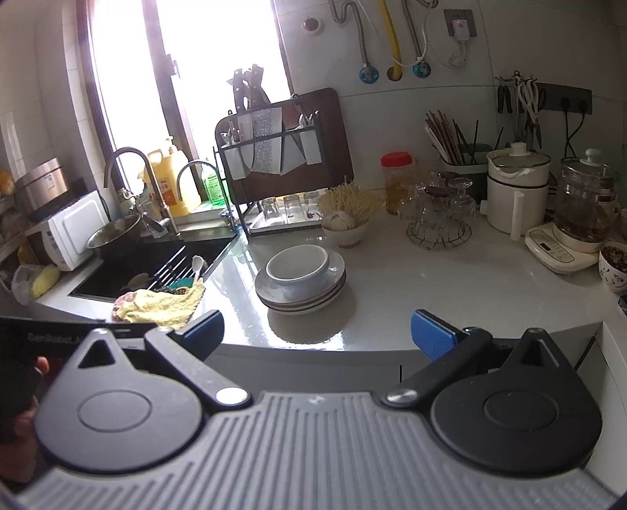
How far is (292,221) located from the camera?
90.9 cm

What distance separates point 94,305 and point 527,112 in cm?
140.2

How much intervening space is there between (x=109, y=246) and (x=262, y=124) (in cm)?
81.3

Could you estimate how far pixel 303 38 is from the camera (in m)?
0.709

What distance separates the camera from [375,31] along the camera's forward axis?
64.7 cm

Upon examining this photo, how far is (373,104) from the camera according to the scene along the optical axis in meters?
0.780

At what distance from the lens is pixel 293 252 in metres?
0.615

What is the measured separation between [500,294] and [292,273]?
424 millimetres

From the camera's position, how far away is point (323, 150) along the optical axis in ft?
2.421

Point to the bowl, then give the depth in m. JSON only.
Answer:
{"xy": [297, 262], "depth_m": 0.620}

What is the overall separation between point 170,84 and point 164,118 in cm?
15.1

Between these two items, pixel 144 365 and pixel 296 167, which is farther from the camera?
pixel 296 167

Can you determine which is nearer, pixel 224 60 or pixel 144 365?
pixel 144 365

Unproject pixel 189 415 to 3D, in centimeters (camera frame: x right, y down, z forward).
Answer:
(-2.5, 3.4, 4.6)

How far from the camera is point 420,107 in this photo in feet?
2.469

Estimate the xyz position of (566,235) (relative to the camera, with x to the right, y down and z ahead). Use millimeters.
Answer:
(534, -14, 453)

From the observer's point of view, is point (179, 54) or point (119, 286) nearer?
point (179, 54)

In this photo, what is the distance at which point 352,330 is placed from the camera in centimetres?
48.0
